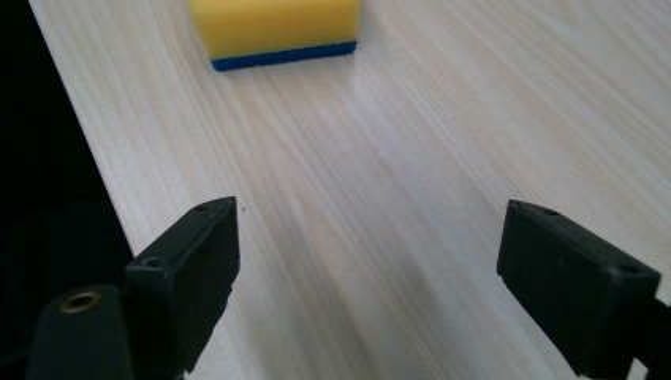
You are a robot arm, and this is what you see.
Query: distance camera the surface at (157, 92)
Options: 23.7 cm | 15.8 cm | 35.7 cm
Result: 15.8 cm
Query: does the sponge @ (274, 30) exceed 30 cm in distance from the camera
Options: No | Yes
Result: No
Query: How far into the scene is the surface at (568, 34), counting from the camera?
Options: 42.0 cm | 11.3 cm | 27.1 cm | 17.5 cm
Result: 17.5 cm
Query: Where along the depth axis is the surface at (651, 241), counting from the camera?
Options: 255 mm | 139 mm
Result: 139 mm
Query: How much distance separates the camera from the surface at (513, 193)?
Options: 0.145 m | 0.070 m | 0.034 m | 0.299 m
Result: 0.145 m
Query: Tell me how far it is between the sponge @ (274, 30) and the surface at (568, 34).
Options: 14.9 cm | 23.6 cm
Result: 14.9 cm
